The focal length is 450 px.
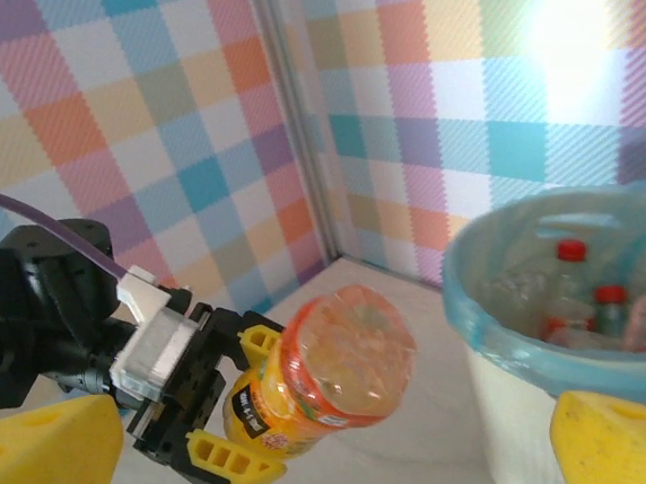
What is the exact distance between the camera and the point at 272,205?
0.98 meters

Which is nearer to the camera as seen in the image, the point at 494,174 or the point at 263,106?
the point at 494,174

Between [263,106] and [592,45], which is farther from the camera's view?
[263,106]

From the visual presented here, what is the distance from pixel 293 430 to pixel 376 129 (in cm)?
67.3

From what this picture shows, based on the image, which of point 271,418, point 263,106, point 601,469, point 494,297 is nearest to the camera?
point 601,469

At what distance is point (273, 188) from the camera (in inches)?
38.18

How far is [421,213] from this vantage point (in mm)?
841

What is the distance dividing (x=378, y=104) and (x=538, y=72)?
0.29 metres

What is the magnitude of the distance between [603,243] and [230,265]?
68.0 cm

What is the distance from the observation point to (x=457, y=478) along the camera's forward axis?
55.2cm

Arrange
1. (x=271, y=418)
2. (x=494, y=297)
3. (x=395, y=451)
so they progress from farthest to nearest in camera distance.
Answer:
(x=395, y=451) → (x=494, y=297) → (x=271, y=418)

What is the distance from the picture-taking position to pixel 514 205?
1.659 ft

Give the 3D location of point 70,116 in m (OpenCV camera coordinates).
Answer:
(-0.389, -0.193, 0.686)

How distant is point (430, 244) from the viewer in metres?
0.86

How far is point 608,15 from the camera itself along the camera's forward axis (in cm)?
48.0

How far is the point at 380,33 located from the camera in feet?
2.33

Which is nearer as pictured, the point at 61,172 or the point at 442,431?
the point at 442,431

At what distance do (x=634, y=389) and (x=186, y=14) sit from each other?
813mm

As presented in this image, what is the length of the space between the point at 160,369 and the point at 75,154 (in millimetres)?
598

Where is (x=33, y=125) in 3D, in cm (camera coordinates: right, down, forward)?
(-42.7, -17.2, 65.7)

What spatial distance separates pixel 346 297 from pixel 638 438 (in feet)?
0.48

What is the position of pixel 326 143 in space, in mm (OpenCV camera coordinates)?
(9, -208, 946)

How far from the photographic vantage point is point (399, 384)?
19.6 cm
